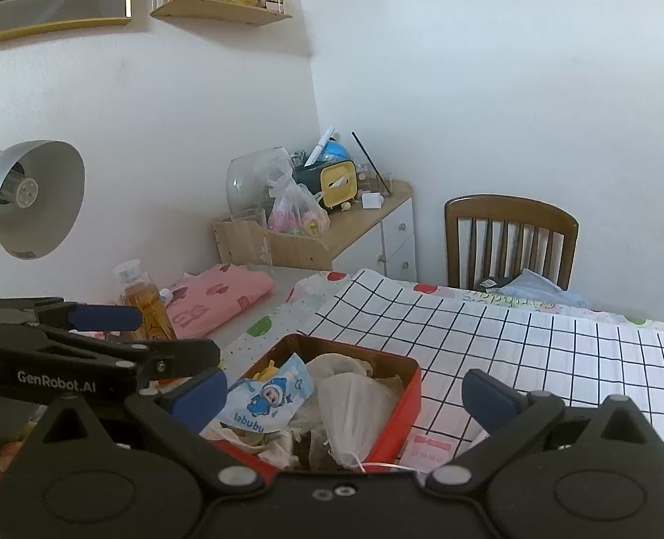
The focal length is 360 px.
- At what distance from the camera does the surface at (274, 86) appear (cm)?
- 106.7 cm.
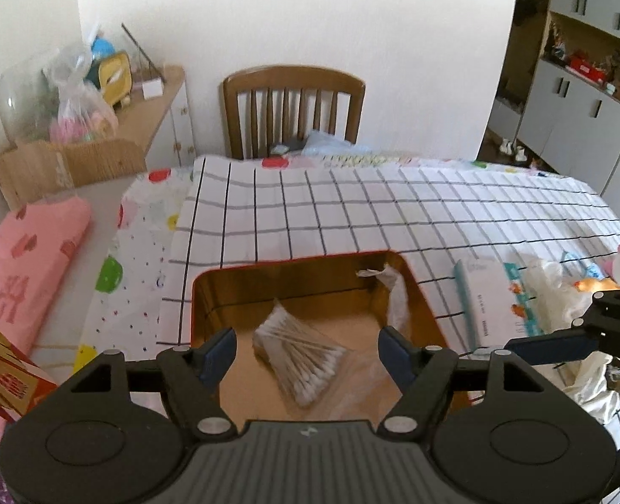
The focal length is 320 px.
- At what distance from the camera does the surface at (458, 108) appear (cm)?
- 115.3 cm.
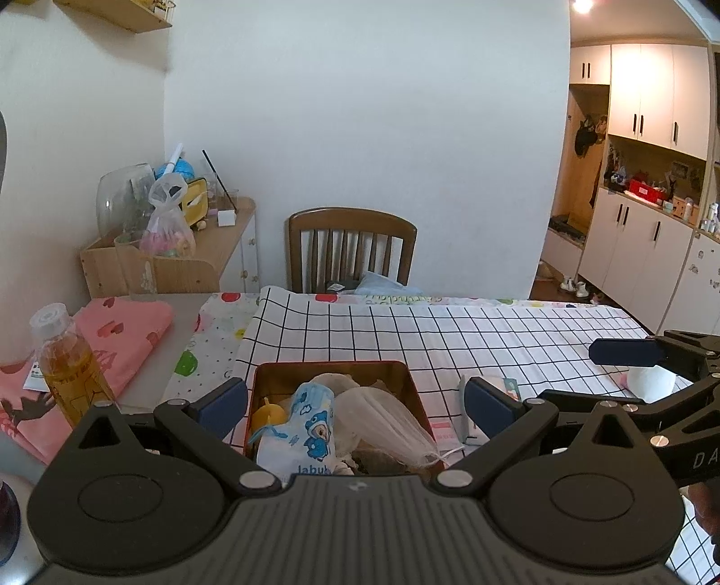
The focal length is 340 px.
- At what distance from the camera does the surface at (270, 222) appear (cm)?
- 120.3 cm.
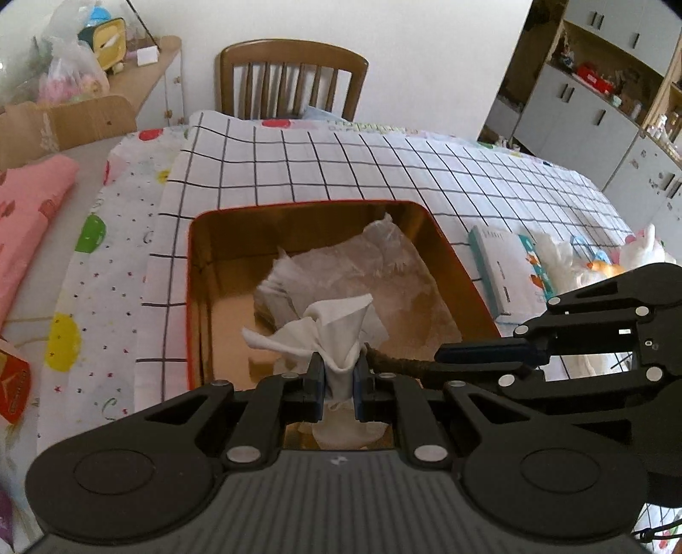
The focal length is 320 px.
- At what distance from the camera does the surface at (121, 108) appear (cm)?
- 33.7 cm.
